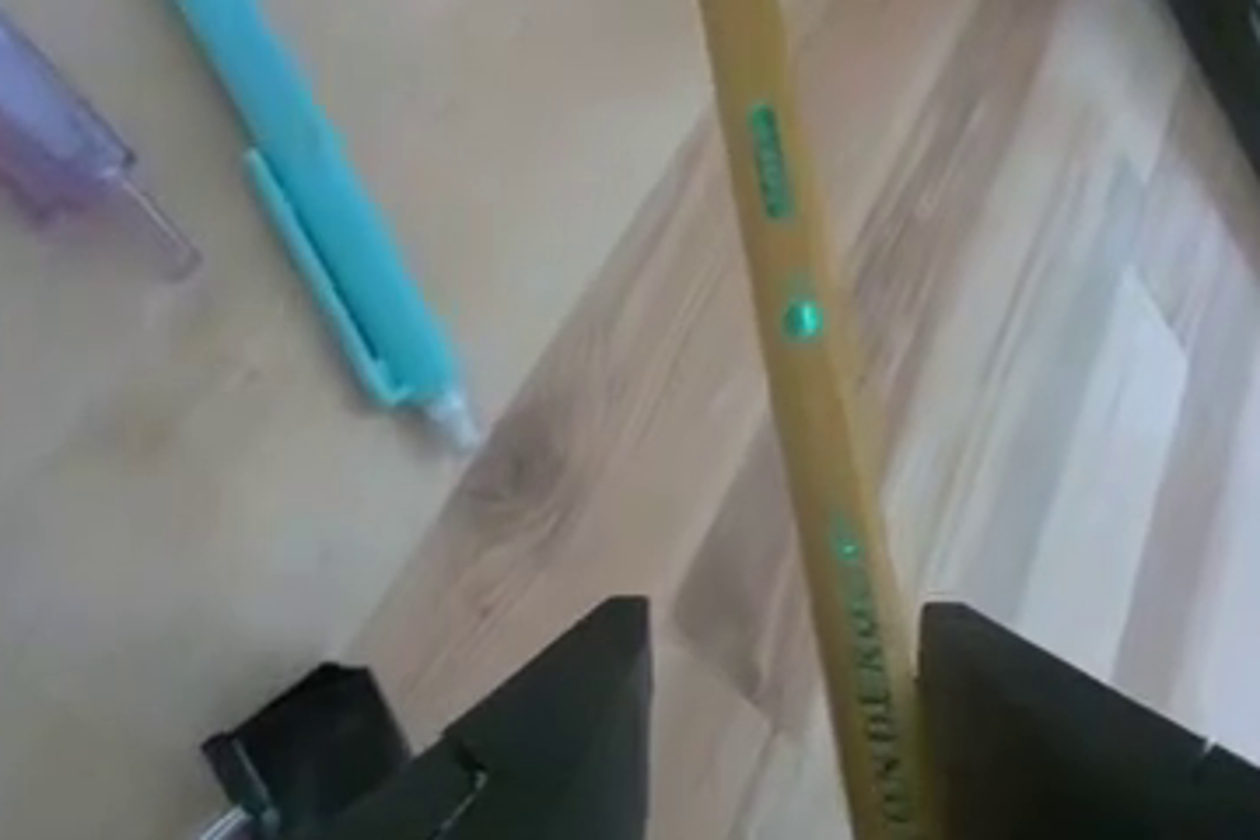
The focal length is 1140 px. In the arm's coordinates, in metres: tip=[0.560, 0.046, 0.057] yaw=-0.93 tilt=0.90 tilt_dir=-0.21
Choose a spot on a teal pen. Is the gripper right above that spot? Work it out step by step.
Teal pen: pixel (267, 124)
Where the gripper would land: (421, 644)
Offset right in the image ≈ -0.028 m
Offset up in the image ≈ 0.067 m
Image right, in the arm's axes = (cos(yaw), sin(yaw)) = (cos(-0.93), sin(-0.93)) = (0.598, -0.802)
Image up, in the arm's axes = (-sin(yaw), cos(yaw)) = (0.802, 0.598)
Move = offset right × image right + offset up × image up = -0.028 × (0.598, -0.802) + 0.067 × (0.802, 0.598) = (0.037, 0.063) m
Goal = tip + move = (0.560, 0.046) + (0.037, 0.063) = (0.597, 0.109) m
Length of the move = √(0.037² + 0.063²) = 0.073 m
Lined up (within 0.02 m)? 0.073 ≥ 0.02, so no
